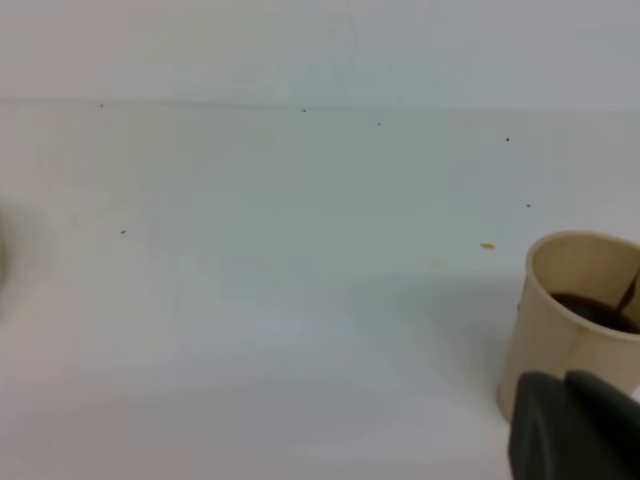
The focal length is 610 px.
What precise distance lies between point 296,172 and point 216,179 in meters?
0.067

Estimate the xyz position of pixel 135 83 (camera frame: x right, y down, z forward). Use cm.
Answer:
(-16.4, -16.5, 57.8)

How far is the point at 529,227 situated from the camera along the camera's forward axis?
0.478m

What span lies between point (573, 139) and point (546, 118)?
4.4cm

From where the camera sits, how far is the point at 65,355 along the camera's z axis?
0.313 m

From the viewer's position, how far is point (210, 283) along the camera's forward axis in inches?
14.59

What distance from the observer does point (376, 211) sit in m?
0.460

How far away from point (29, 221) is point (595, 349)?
1.103 ft

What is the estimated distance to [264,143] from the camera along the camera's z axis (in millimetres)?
521

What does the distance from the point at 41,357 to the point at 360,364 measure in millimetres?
167

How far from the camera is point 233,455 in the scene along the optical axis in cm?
28.3

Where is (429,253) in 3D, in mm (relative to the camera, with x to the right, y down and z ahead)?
(85, -3, 428)

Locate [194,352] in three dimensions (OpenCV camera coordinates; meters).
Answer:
(-0.061, 0.051, 0.326)

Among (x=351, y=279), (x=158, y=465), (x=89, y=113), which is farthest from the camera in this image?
(x=89, y=113)

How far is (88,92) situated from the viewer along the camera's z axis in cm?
57.3

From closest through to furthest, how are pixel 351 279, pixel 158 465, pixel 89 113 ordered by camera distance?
pixel 158 465, pixel 351 279, pixel 89 113

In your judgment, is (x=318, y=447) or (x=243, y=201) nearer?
(x=318, y=447)

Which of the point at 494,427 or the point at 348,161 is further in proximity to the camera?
the point at 348,161

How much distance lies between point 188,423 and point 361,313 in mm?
127

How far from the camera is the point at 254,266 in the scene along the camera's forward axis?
389mm

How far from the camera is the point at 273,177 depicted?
1.568 ft

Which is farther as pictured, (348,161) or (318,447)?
(348,161)

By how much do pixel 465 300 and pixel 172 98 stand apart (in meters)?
0.349
